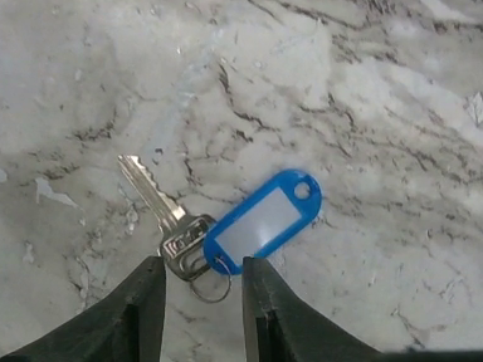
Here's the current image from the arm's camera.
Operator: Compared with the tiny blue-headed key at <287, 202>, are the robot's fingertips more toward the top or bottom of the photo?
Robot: bottom
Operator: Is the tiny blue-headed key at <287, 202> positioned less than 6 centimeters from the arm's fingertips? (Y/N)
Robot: Y
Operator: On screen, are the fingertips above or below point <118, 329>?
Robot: above
